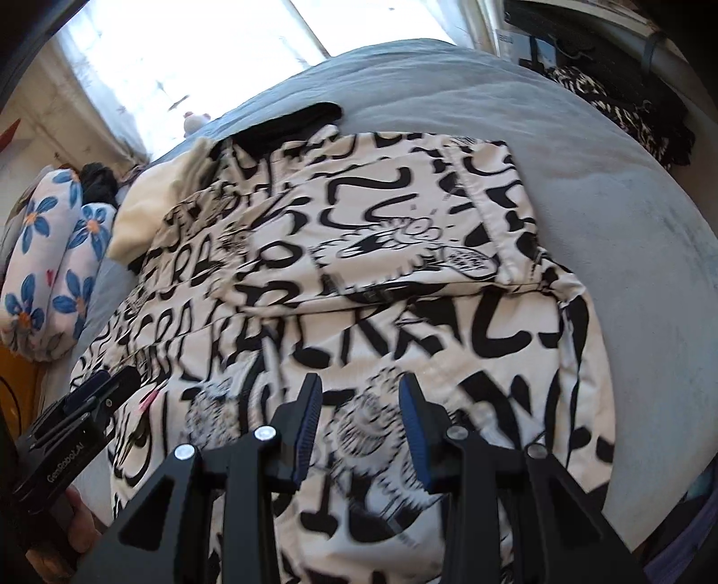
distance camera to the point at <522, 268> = 18.6 centimetres
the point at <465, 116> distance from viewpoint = 33.7 centimetres
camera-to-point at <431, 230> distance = 25.4 centimetres
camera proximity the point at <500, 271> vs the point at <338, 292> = the point at <500, 271>
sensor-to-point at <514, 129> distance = 29.3 centimetres
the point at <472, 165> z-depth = 27.4 centimetres
